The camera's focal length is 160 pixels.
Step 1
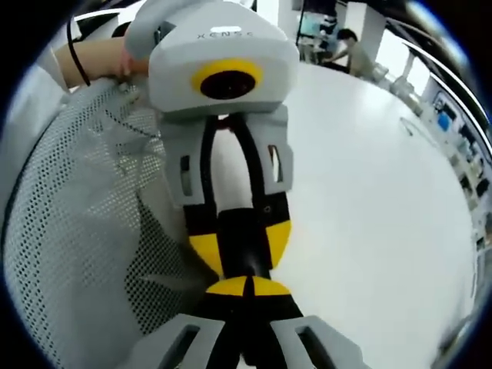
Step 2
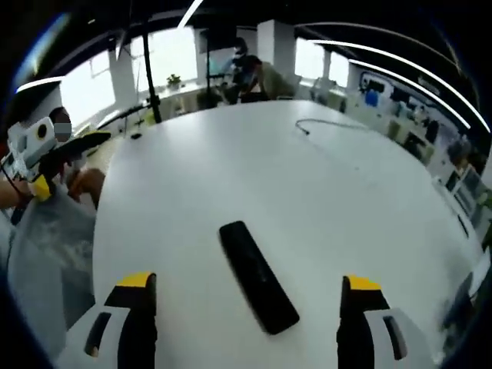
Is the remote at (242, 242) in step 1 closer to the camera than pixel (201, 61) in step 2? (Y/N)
Y
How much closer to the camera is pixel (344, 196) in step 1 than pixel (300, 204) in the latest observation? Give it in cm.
7.7
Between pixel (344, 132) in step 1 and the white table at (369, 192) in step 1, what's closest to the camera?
white table at (369, 192) in step 1
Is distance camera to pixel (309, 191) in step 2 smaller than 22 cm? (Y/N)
N
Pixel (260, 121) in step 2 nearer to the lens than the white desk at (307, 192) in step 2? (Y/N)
N
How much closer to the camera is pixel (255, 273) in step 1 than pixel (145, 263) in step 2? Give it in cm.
6.8
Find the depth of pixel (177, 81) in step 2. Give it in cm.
202.2
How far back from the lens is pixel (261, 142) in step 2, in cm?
41.2
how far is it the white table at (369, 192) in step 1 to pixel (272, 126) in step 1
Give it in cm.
18.4
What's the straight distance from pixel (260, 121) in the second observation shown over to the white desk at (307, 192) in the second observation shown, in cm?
38.3
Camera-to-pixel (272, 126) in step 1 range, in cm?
9.4
